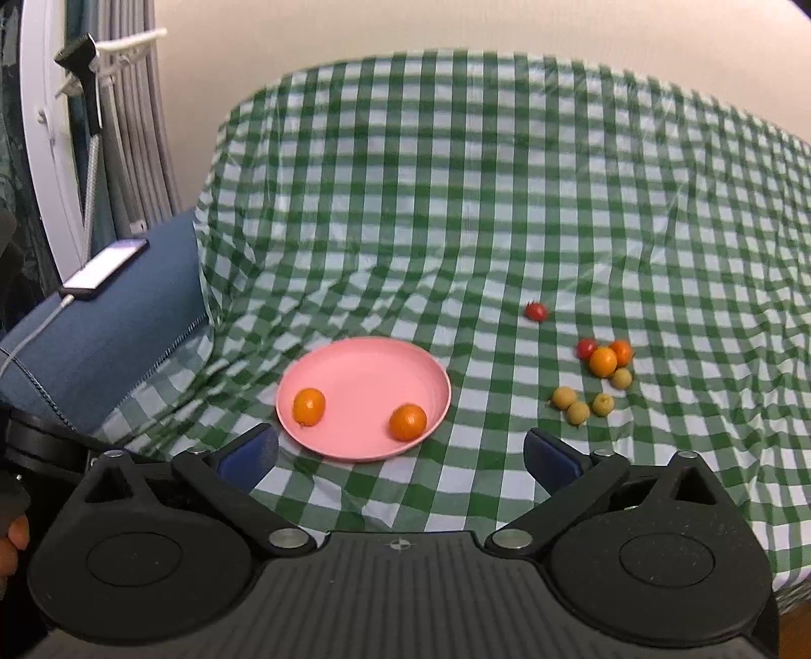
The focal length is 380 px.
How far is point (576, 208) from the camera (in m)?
0.61
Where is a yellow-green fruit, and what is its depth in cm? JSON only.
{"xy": [578, 412], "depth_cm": 38.7}
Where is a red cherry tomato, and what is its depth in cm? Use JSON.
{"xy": [587, 346], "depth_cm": 48.0}
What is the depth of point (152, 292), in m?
0.44
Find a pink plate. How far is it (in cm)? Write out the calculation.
Location: (367, 376)
Edge pixels: (276, 399), (449, 399)
Size in the image = 449 − 276 = 173 px
Physical size ≈ 19.7 cm
Depth = focal length × physical size / size in the image = 380 × 19.7 / 173 = 43.3 cm
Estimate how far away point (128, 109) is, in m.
0.69
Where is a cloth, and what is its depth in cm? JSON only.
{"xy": [412, 197], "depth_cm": 67.8}
